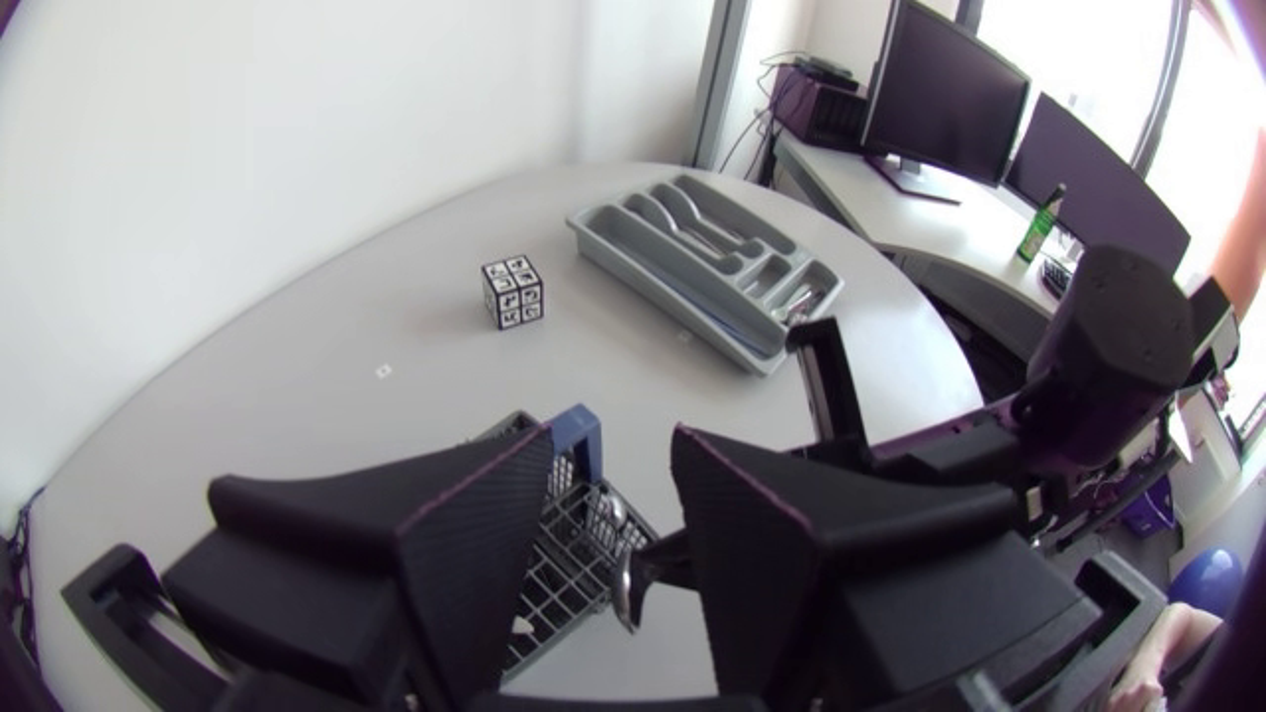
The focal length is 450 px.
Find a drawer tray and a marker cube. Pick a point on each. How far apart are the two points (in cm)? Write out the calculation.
Drawer tray: pixel (663, 297), depth ≈ 56.5 cm
Marker cube: pixel (511, 295), depth ≈ 52.1 cm
Difference across the image ≈ 18.4 cm
Depth difference = 56.5 − 52.1 = 4.4 cm
Straight-line distance = √(difference across the image² + depth difference²) = √(18.4² + 4.4²) = 18.9 cm
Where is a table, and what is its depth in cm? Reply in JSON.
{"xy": [299, 398], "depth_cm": 43.7}
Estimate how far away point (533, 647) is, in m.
0.214
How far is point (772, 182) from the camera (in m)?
1.456
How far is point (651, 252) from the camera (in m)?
0.658
